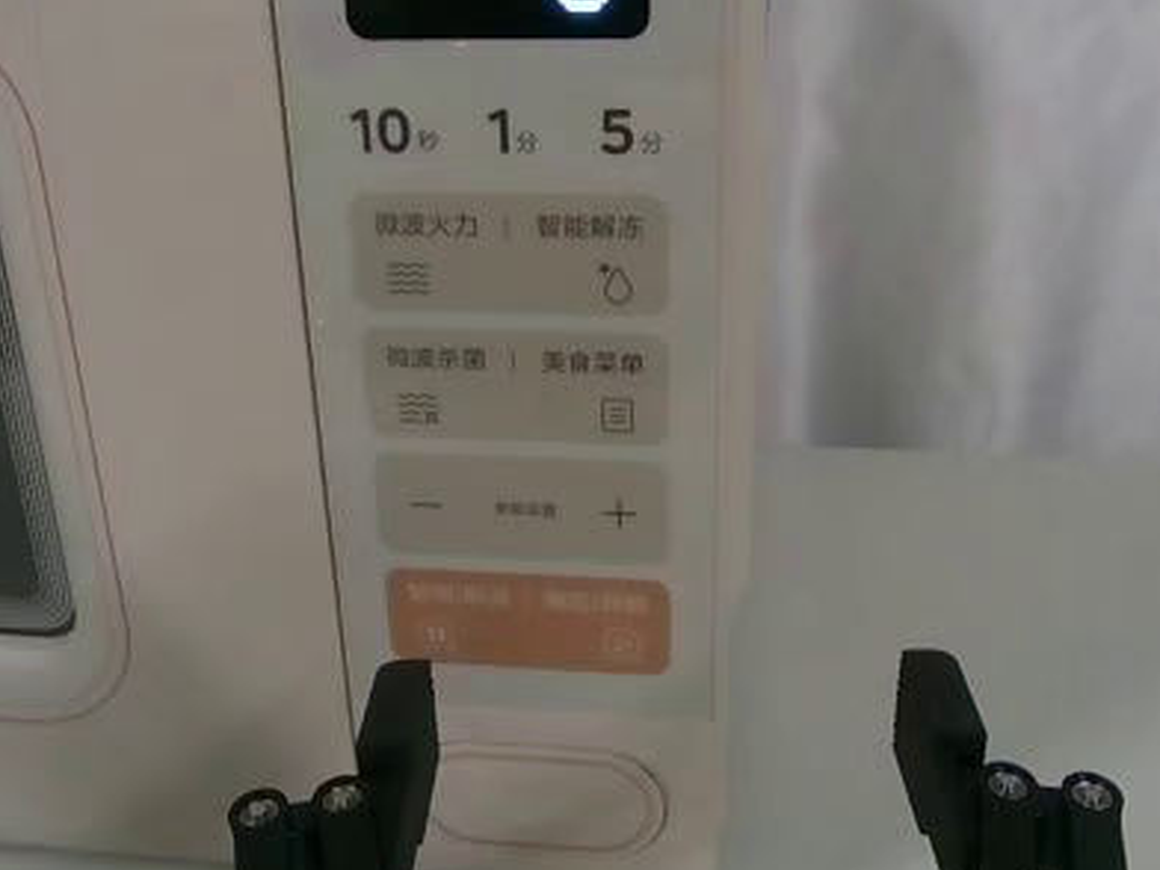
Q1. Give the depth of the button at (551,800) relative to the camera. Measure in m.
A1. Estimated at 0.257 m.

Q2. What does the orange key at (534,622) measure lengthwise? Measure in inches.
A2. Somewhere around 2.3 in.

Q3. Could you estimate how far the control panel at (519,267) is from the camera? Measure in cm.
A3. Looks like 21.5 cm.

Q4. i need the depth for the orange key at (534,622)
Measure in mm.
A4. Around 241 mm.

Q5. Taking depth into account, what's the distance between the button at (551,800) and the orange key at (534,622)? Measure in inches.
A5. That's roughly 1.8 in.

